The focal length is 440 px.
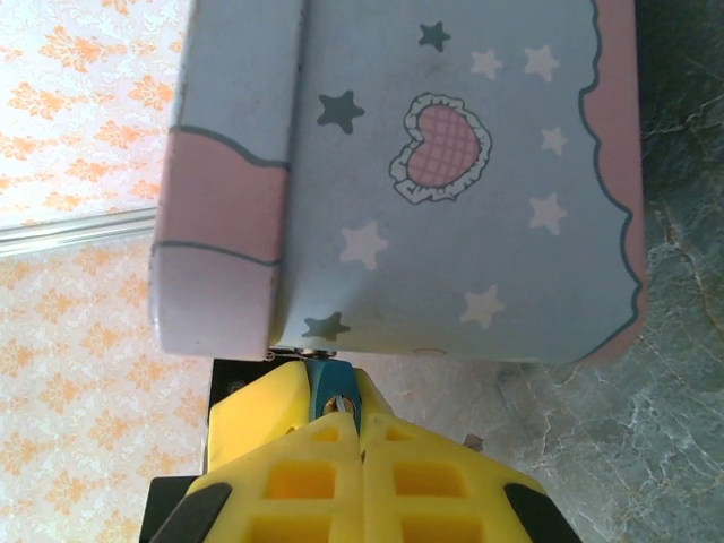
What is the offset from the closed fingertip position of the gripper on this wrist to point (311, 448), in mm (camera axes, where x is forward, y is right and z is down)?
(-19, -10, -5)

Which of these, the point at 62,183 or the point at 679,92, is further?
the point at 62,183

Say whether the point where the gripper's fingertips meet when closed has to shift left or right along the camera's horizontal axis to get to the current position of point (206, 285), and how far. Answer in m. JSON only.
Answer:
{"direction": "left", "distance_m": 0.023}

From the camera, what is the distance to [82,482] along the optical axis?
0.639 metres

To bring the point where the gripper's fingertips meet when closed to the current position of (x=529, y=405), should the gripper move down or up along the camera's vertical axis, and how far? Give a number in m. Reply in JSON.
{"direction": "down", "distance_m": 0.019}

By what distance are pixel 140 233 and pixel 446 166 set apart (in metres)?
0.815

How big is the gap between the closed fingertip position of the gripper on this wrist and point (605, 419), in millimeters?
84

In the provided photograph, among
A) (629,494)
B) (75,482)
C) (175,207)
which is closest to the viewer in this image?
(175,207)

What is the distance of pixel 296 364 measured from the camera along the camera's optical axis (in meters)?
0.120

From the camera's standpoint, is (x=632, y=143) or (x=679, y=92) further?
(x=679, y=92)

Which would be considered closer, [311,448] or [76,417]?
[311,448]

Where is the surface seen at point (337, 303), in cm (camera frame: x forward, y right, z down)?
(6.6, -0.4, 0.5)

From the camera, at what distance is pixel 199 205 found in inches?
2.42

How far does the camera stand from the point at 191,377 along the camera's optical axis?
716 mm

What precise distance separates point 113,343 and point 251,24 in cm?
77.3

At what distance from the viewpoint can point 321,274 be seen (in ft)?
0.213

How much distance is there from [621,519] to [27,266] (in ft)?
2.867

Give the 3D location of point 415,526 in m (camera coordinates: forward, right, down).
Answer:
(0.060, 0.007, 0.035)

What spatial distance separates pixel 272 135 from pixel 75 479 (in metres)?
0.780

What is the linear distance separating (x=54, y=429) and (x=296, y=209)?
78.8cm

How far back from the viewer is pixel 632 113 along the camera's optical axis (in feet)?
0.234

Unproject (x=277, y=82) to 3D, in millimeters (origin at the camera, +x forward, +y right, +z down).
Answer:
(64, -13, -27)

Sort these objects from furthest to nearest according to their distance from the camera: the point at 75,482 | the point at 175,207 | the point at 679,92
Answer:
the point at 75,482
the point at 679,92
the point at 175,207

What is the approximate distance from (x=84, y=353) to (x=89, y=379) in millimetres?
43

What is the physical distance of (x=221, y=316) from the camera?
6.4 centimetres

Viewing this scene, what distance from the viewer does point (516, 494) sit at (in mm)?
62

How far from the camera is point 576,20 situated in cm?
7.2
